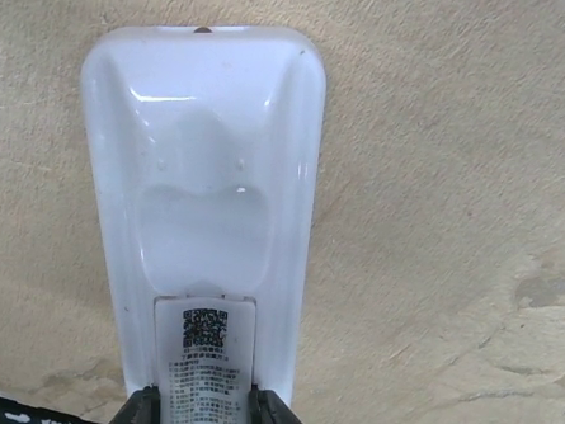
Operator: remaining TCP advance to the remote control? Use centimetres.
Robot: About 1.0 centimetres
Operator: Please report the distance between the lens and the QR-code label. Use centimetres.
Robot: About 14.1 centimetres
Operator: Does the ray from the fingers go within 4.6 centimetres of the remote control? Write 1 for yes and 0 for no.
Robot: 0
